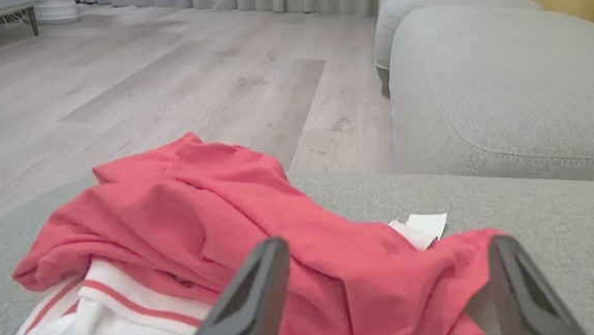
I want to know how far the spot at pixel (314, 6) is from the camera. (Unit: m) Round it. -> Roughly 3.7 m.
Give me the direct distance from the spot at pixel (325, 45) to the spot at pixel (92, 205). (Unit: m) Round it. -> Best guess: 2.5 m.
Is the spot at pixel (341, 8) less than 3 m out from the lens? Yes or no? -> No
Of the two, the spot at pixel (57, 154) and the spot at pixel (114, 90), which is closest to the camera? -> The spot at pixel (57, 154) is closer to the camera.
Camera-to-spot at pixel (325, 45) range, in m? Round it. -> The depth is 2.7 m.
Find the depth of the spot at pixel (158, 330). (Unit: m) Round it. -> Estimated at 0.2 m.
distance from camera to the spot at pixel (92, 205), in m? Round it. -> 0.2 m from the camera.
